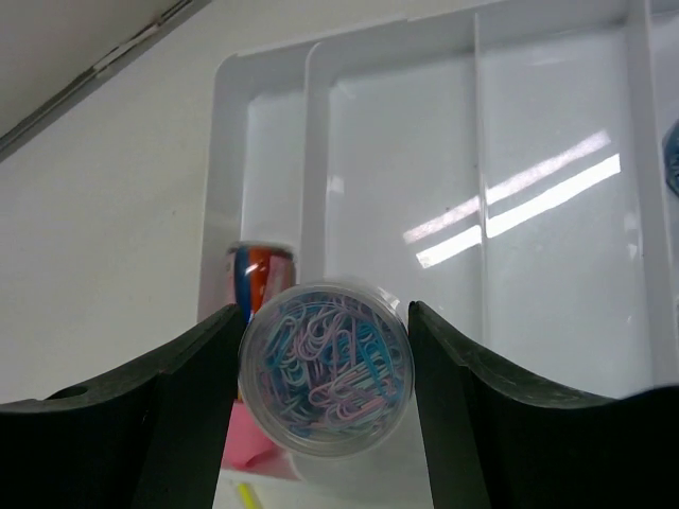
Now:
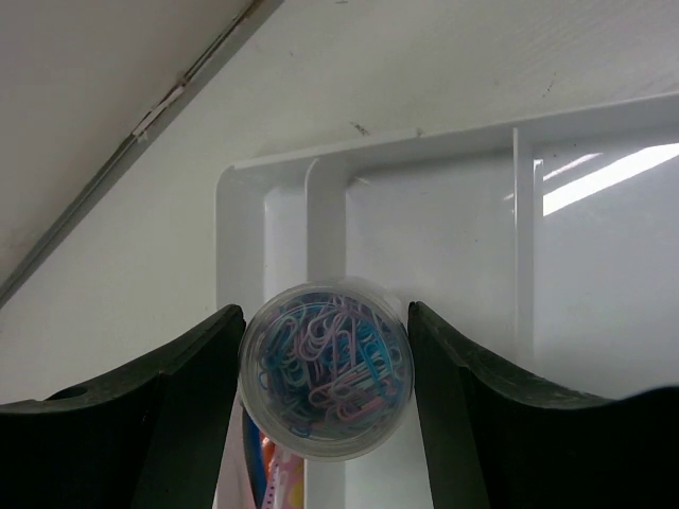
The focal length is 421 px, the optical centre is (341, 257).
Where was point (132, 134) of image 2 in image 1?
[92, 67]
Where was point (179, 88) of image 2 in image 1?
[154, 27]
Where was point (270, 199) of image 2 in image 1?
[256, 106]
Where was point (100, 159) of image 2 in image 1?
[47, 93]
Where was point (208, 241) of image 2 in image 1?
[180, 153]
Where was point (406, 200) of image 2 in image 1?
[381, 93]
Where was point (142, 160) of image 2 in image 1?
[104, 90]
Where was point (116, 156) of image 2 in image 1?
[68, 91]
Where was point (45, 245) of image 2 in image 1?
out of view
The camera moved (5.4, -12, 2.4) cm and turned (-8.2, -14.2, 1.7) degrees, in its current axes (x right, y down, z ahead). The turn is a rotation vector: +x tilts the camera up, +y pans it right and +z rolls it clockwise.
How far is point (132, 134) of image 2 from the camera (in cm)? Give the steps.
In image 1: (92, 67)
Lens distortion: small
Corrected for the turn = (92, 67) rotated by (8.2, 14.2, -1.7) degrees = (199, 21)
Parallax in y = 21 - 134 = -113 px
Pixels from centre = 21 - 257 = -236 px
Depth = (focal length * move down - pixels from centre * move ahead) / parallax = (421 * (-12) - (-236) * 2.4) / (-113) = (-5052 - (-566.4)) / (-113) = -4485.6 / (-113) = 39.7 cm
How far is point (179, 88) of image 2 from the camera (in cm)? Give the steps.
In image 1: (154, 27)
Lens distortion: small
Corrected for the turn = (154, 27) rotated by (8.2, 14.2, -1.7) degrees = (250, -31)
Parallax in y = -31 - 88 = -119 px
Pixels from centre = -31 - 257 = -288 px
Depth = (focal length * move down - pixels from centre * move ahead) / parallax = (421 * (-12) - (-288) * 2.4) / (-119) = (-5052 - (-691.2)) / (-119) = -4360.8 / (-119) = 36.6 cm
